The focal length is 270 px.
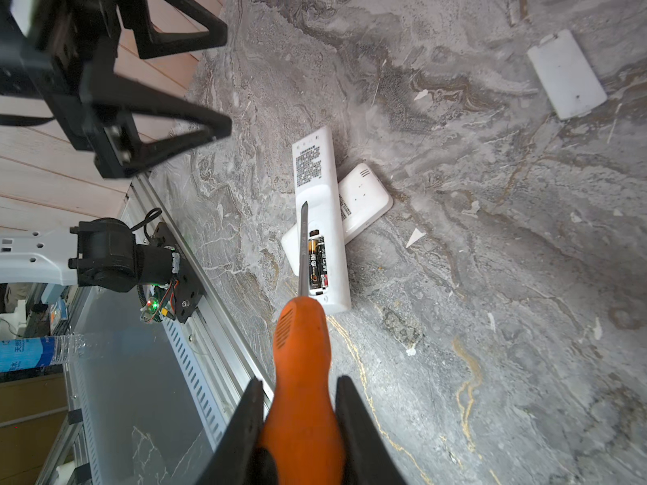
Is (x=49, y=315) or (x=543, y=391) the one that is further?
(x=49, y=315)

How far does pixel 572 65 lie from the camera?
21.2 cm

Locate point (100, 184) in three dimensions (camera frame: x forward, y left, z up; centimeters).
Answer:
(58.6, 52.8, 12.9)

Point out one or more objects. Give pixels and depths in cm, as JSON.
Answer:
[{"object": "screwdriver", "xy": [301, 336], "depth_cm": 9.5}]

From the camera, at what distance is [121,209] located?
635 millimetres

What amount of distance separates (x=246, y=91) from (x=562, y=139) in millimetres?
402

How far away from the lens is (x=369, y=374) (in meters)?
0.26

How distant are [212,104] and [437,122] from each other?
0.40 m

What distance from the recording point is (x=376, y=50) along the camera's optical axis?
30.8cm

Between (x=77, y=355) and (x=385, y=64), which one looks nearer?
(x=385, y=64)

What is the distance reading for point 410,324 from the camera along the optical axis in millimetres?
250

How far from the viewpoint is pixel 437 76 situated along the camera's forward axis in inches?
10.54

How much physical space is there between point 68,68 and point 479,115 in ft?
0.96

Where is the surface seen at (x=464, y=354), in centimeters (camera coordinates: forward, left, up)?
(22.7, -10.9, -8.2)

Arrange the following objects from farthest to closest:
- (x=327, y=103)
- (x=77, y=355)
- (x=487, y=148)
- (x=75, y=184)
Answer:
(x=77, y=355) > (x=75, y=184) > (x=327, y=103) > (x=487, y=148)

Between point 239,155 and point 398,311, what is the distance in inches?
12.42

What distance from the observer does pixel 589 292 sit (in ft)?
0.65

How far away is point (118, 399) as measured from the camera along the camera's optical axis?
500mm
